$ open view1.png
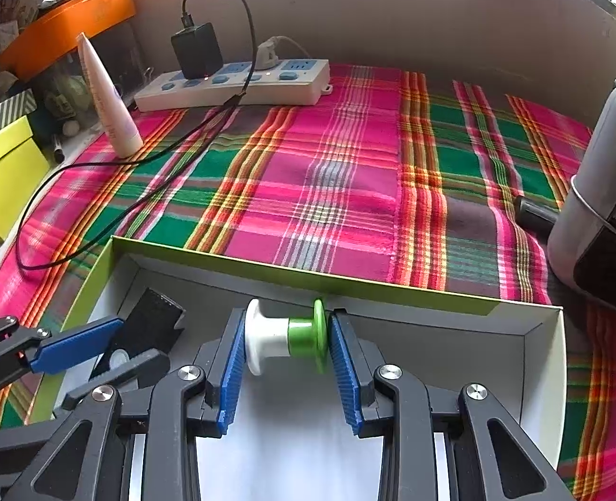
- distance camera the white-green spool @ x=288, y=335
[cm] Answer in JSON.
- {"answer_cm": 11.0}
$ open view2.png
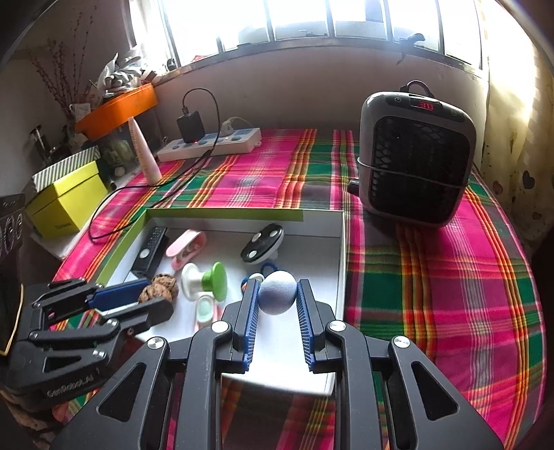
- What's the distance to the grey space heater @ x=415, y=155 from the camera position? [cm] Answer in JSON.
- {"answer_cm": 14.6}
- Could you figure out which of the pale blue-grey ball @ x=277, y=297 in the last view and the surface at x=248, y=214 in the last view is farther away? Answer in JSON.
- {"answer": "surface at x=248, y=214 in the last view"}
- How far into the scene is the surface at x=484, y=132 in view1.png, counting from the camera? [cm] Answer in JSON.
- {"answer_cm": 22.6}
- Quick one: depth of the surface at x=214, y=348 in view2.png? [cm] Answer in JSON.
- {"answer_cm": 6.7}
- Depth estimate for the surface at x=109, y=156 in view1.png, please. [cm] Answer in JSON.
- {"answer_cm": 26.4}
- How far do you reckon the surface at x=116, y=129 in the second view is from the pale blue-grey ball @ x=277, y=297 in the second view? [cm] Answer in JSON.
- {"answer_cm": 58.4}
